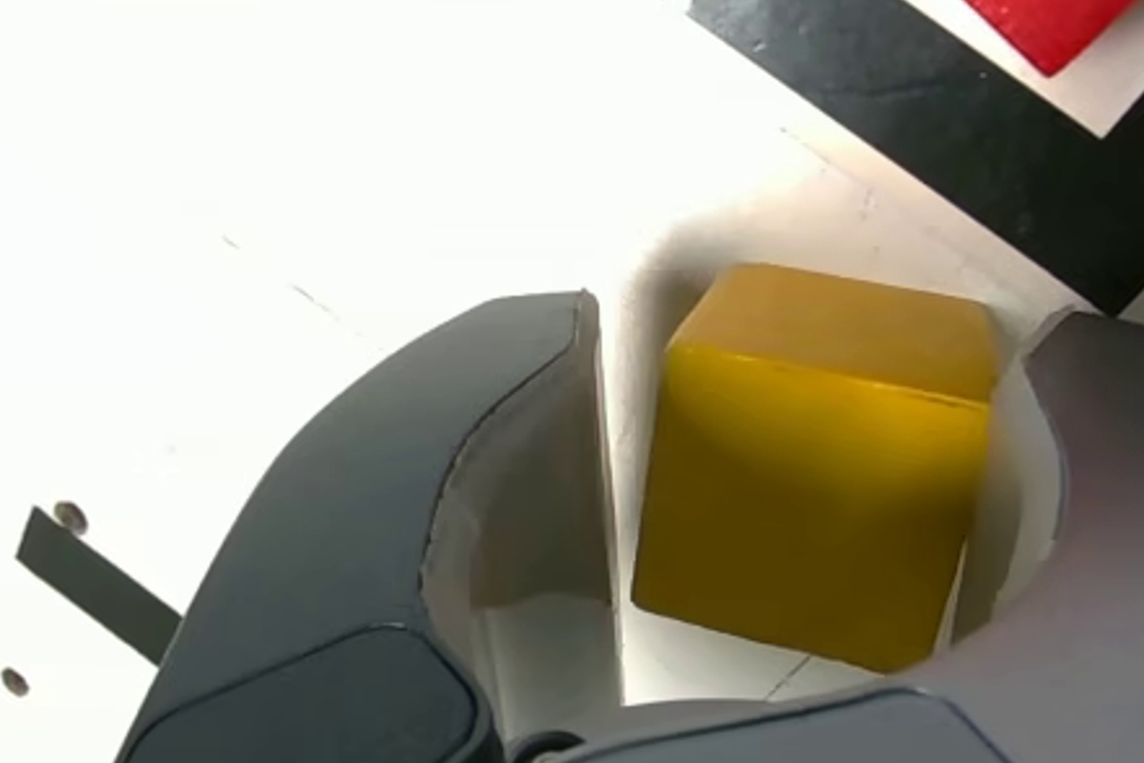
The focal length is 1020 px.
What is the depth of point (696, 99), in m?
0.152
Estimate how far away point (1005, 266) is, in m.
0.147
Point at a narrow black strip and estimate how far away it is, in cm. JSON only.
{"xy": [89, 582], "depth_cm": 23.9}
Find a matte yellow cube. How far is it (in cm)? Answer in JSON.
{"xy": [821, 400], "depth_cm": 11.8}
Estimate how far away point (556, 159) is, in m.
0.163
